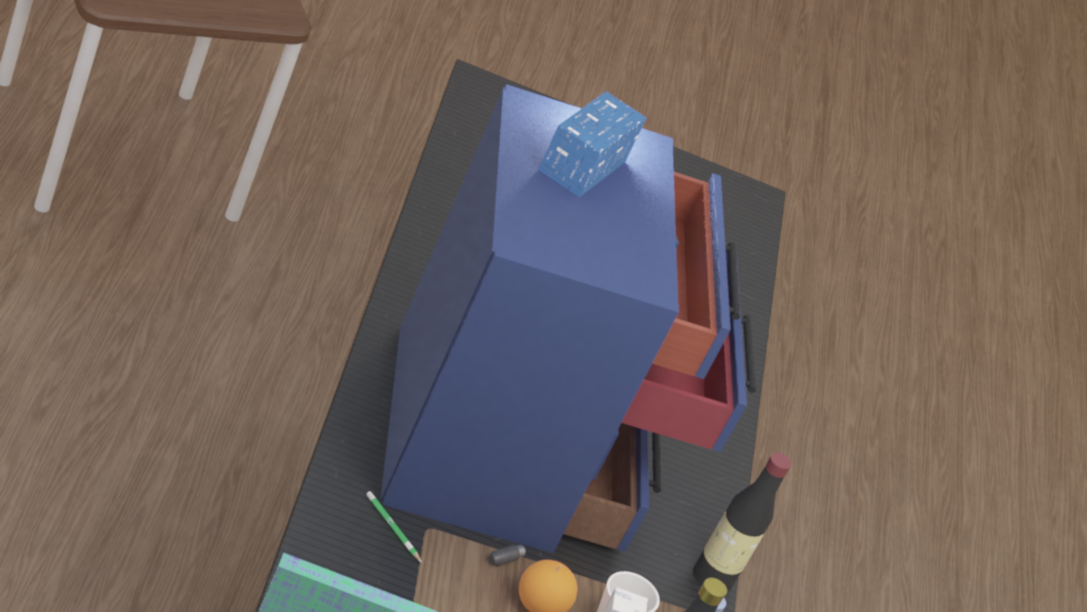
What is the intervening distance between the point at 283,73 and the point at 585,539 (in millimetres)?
1504

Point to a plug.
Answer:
(506, 554)

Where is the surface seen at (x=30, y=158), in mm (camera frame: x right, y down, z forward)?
(-981, -283, 4503)

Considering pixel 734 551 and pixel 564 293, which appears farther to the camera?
pixel 734 551

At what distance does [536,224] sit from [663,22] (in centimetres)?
292.1

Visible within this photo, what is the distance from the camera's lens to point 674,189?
10.528 feet

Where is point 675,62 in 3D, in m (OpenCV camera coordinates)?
(0.316, -0.584, 5.649)

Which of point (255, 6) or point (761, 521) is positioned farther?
point (255, 6)

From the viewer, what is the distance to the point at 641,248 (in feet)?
9.76

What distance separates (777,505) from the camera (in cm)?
451.9

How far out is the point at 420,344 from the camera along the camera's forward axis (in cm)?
317.8

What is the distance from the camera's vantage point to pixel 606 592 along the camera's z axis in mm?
3013

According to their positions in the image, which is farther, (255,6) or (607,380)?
(255,6)

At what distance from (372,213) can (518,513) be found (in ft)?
5.70

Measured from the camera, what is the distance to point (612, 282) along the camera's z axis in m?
2.90

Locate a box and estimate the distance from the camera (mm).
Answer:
(592, 144), 2973 mm

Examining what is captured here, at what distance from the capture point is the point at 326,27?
17.116ft

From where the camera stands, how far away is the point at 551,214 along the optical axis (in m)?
2.96

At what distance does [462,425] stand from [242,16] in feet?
4.91
